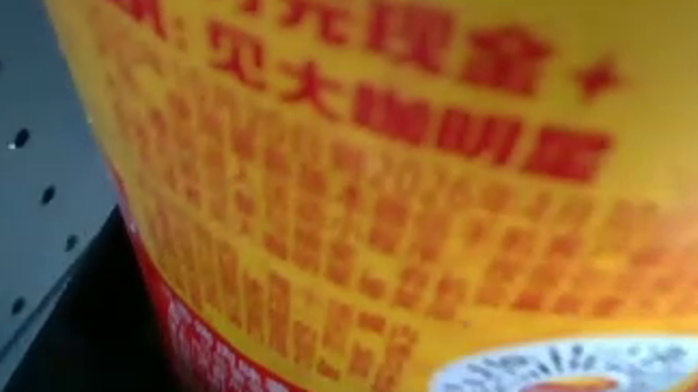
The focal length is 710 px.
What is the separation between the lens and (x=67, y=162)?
20.4 centimetres

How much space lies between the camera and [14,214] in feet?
0.618

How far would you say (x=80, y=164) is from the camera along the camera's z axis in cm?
20.9

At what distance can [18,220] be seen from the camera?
7.52 inches
